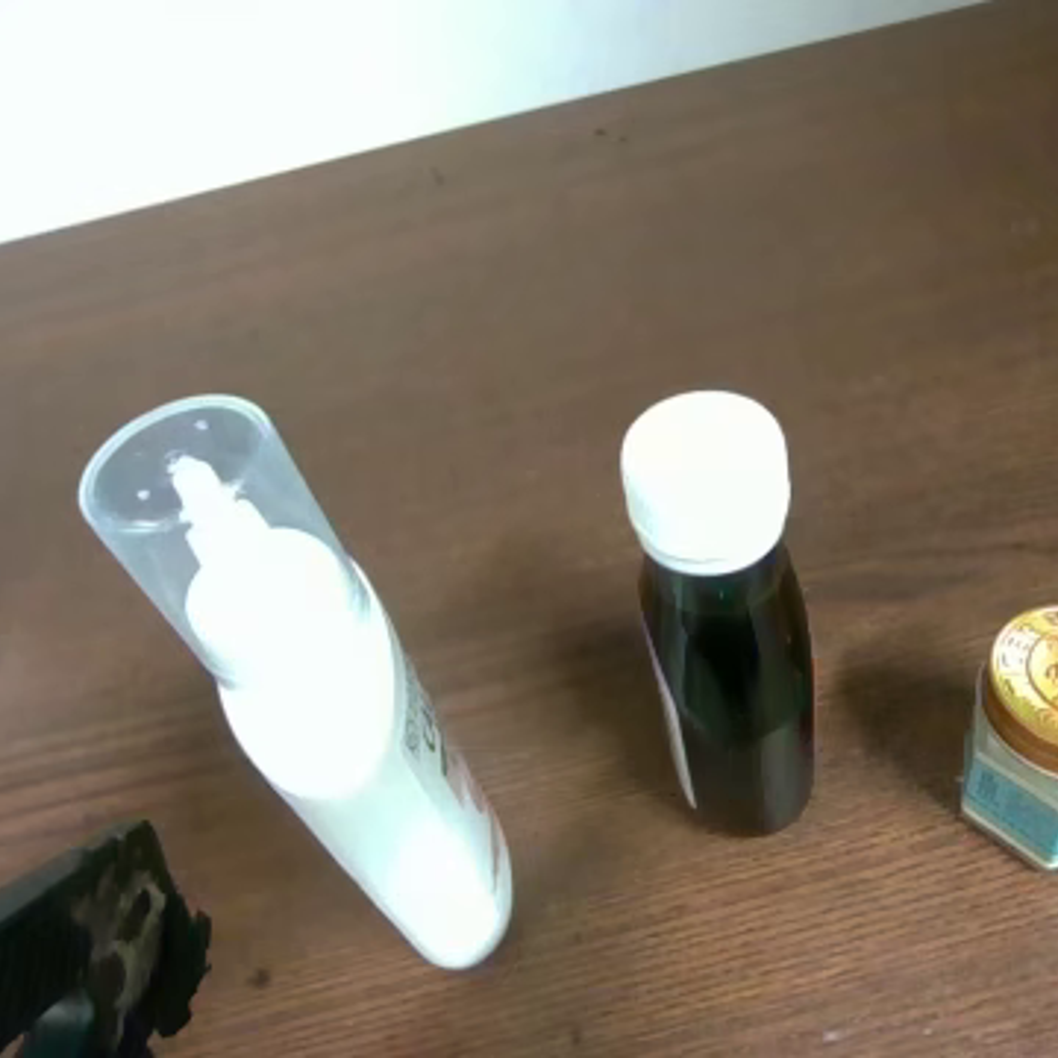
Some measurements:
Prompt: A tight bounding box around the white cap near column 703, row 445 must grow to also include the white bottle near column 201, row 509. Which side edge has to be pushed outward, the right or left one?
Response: left

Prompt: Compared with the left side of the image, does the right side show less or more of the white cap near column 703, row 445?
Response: more

